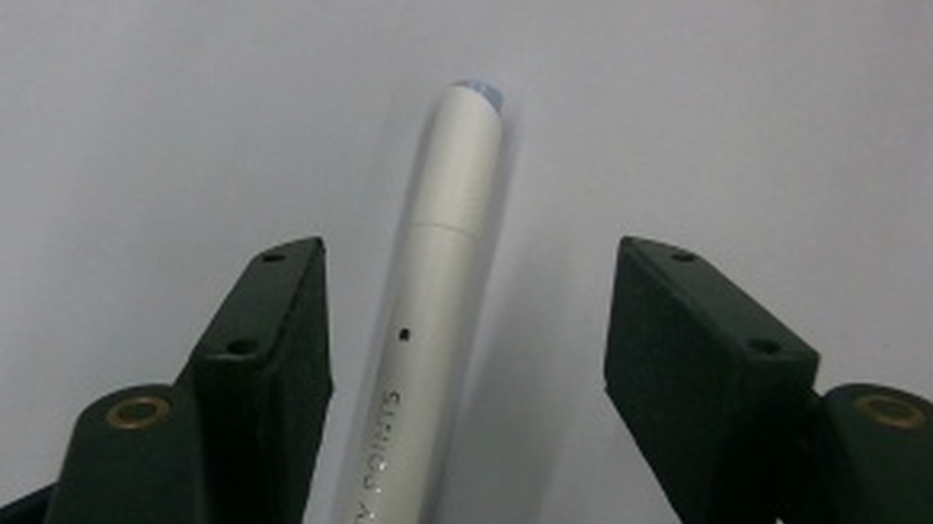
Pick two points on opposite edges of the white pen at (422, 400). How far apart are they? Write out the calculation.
True size ≈ 1.5 cm
Endpoints: (376, 389), (451, 407)
Size in the image = √((451 − 376)² + (407 − 389)²) = 77 px
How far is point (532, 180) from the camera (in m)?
0.14
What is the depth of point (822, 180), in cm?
13.4
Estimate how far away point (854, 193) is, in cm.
13.3
